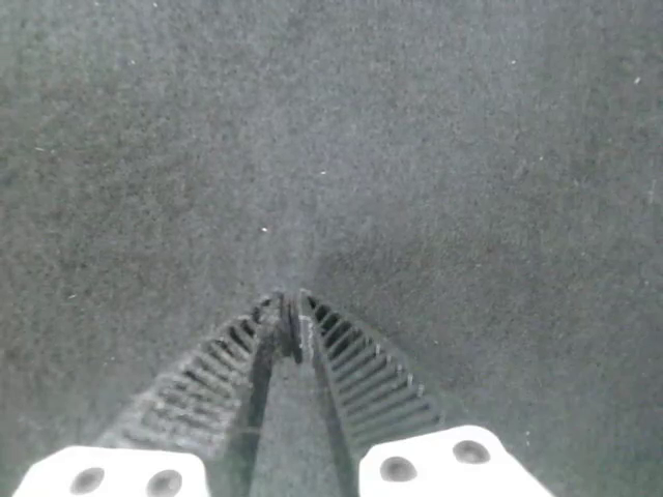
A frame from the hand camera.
**I'm wondering how far the point at column 588, row 335 is from the point at column 293, row 106. (in cm) No need to be exact. Reply in plain English.**
I get 12 cm.

**I'm wondering how far the point at column 204, row 181 is from the point at column 209, row 287. (in cm) No need to be exact. Reply in plain English.**
I get 3 cm.

**I'm wondering how far the point at column 244, row 235 is from the point at column 110, row 364. (in cm) No need to be exact. Reply in plain English.**
I get 6 cm.

